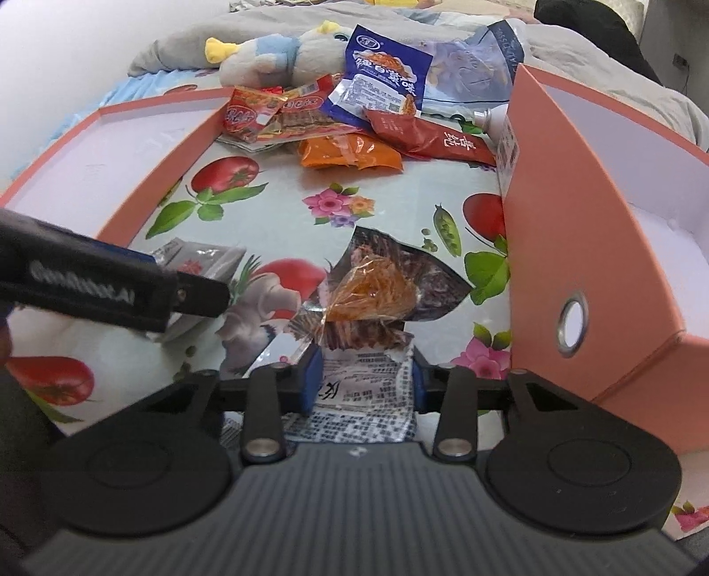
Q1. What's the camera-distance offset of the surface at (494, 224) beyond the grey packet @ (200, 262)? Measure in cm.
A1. 8.5

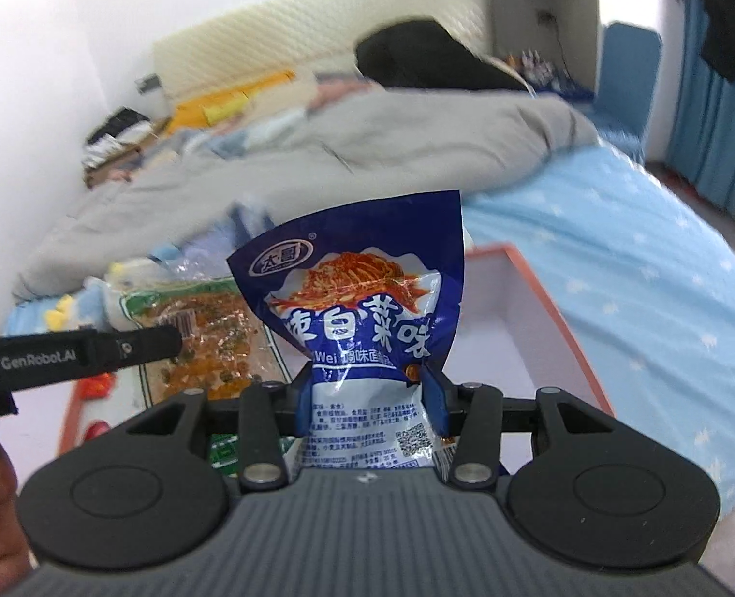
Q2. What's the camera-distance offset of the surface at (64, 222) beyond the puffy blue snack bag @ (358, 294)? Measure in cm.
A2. 63.0

